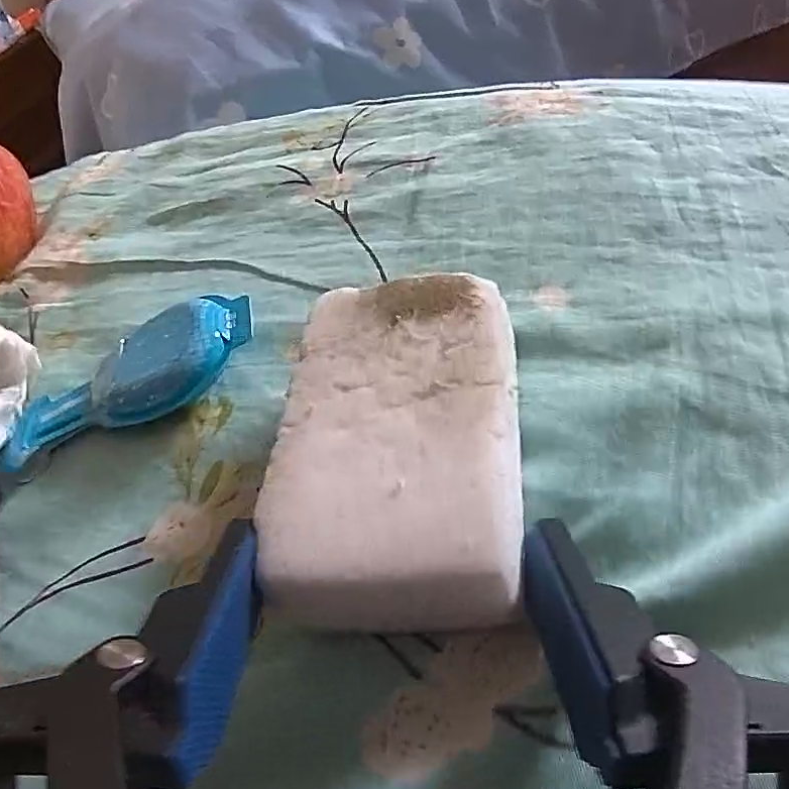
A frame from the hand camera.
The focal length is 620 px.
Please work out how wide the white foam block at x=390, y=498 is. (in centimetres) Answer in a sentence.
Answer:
The real-world width of the white foam block at x=390, y=498 is close to 4.7 centimetres.
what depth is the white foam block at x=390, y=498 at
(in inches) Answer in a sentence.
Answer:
The depth of the white foam block at x=390, y=498 is 4.2 inches.
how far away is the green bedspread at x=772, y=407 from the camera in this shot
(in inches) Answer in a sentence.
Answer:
The green bedspread at x=772, y=407 has a depth from the camera of 4.8 inches.
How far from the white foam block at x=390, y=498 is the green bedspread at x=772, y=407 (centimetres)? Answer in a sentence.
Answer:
A string stretched from the green bedspread at x=772, y=407 to the white foam block at x=390, y=498 would measure 8.8 centimetres.
